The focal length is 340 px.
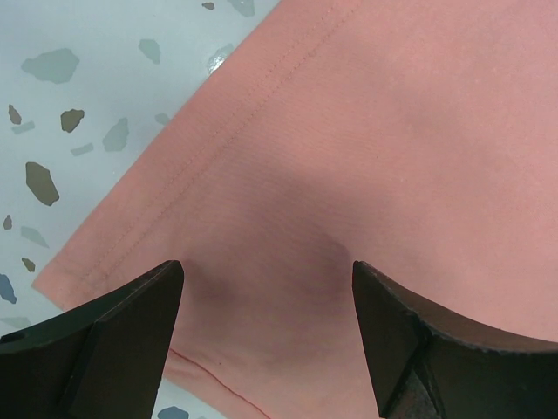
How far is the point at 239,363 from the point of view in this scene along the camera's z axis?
16.9 centimetres

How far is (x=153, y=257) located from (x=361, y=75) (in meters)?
0.126

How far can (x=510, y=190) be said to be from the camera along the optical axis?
155 millimetres

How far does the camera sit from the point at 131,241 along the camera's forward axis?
0.523 ft

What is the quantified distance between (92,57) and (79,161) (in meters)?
0.046

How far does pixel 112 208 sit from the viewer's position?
157 millimetres

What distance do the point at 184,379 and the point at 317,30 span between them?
17.6 cm

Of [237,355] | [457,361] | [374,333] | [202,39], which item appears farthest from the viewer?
[237,355]

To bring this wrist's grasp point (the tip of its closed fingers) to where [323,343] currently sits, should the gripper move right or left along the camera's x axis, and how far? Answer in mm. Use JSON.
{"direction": "right", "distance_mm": 27}

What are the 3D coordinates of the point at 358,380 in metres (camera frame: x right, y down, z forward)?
(0.037, 0.084, 0.170)

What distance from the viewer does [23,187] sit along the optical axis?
0.156 meters

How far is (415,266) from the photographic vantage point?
16.0 centimetres

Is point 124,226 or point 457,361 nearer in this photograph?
point 457,361

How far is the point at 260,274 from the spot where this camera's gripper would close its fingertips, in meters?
0.015

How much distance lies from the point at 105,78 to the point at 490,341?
16.8 cm

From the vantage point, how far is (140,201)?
0.514 ft

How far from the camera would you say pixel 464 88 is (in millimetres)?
148

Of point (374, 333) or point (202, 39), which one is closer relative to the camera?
point (374, 333)

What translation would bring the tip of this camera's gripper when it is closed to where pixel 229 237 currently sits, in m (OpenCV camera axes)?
(-0.017, -0.013, 0.011)

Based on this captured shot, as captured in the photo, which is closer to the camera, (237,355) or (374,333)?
(374,333)

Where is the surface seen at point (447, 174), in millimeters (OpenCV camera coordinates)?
(74, -17, 154)

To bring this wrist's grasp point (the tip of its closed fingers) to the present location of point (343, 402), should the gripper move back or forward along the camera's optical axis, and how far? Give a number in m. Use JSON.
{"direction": "forward", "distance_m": 0.023}

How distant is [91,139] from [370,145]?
126 millimetres

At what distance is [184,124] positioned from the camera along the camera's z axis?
5.96 inches

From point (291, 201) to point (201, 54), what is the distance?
75 millimetres

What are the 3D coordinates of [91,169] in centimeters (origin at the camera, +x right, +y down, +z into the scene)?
(-8.8, -1.9, 15.5)

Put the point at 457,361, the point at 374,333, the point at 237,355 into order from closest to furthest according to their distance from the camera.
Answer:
the point at 457,361, the point at 374,333, the point at 237,355
